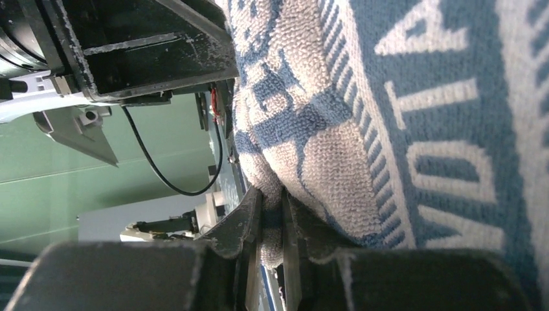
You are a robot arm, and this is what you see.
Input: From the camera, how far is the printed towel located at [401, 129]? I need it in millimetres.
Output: about 67 mm
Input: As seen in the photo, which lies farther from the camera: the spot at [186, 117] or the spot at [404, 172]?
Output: the spot at [186, 117]
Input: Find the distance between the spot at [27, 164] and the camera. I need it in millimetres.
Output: about 1467 mm
